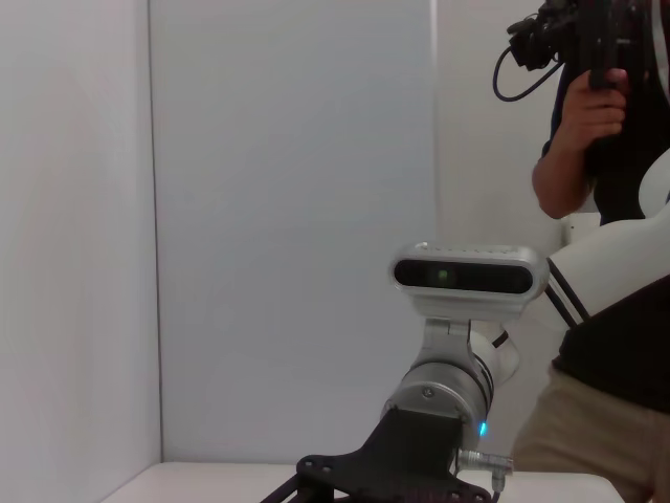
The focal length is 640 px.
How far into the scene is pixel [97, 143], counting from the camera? 73.0 centimetres
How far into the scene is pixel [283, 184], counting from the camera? 82.1 centimetres
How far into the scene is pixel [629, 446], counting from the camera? 78.2 centimetres
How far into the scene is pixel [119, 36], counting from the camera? 78.5 centimetres
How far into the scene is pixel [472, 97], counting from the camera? 169.0 centimetres
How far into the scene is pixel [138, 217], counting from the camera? 81.4 centimetres
